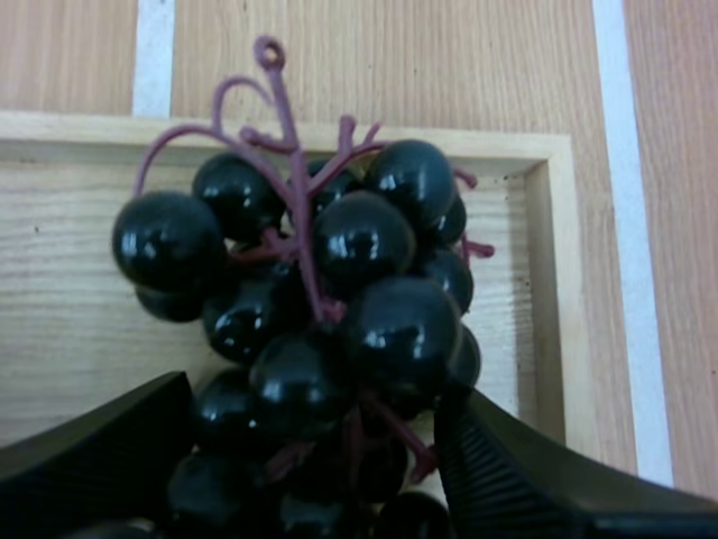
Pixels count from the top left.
1. Depth estimate for the spot at pixel [450, 208], please.
[1] 10.2 cm
[2] 20.3 cm
[3] 5.1 cm
[4] 40.4 cm
1
2. how far away is the spot at pixel [195, 189] from the camera in this shot
[1] 5.2 cm
[2] 1.6 cm
[3] 2.9 cm
[4] 9.4 cm
4
3. how far away is the spot at pixel [219, 182] from the camera in this shot
[1] 19.1 cm
[2] 9.1 cm
2
